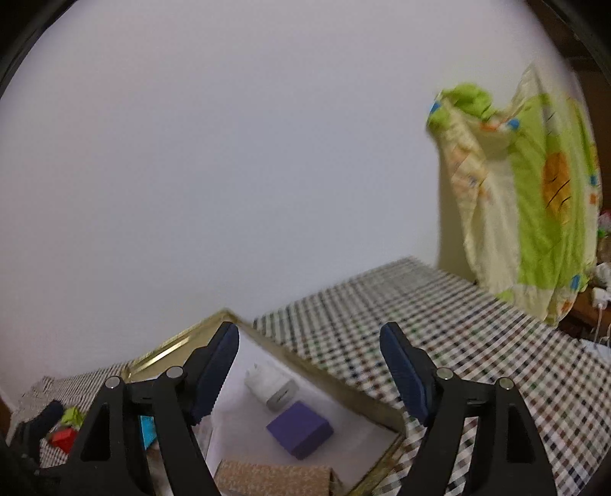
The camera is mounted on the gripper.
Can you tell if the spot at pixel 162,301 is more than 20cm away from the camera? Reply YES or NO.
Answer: YES.
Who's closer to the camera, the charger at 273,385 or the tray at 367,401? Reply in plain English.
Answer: From the camera's viewpoint, the closer of the charger at 273,385 and the tray at 367,401 is the tray.
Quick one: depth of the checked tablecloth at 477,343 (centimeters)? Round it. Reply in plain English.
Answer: The distance between the lens and the checked tablecloth at 477,343 is 18cm.
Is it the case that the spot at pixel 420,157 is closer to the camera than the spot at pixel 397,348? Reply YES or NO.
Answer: NO.
